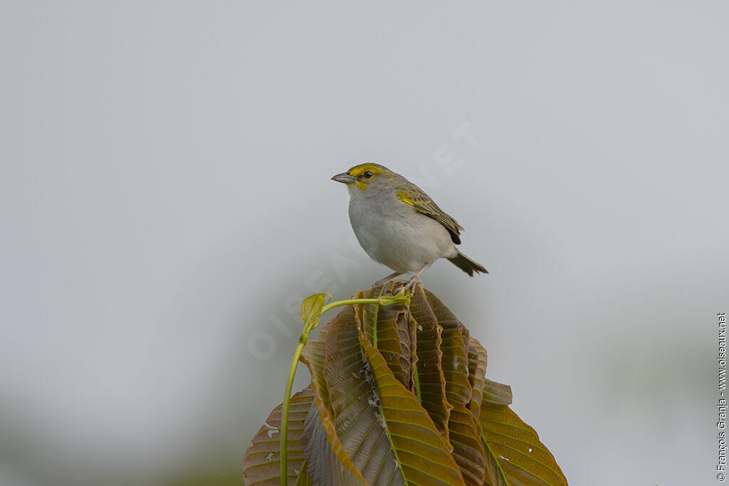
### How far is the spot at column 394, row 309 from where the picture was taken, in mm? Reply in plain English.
Approximately 538 millimetres.

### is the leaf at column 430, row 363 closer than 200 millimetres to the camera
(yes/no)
no

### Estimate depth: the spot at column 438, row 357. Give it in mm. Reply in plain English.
Its depth is about 508 millimetres.

